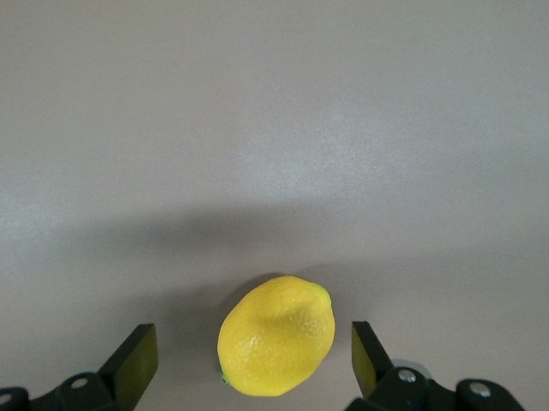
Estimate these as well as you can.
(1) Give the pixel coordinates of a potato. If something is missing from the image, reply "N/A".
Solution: N/A
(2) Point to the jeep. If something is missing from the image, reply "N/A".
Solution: N/A
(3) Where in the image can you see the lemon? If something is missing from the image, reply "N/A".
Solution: (276, 336)
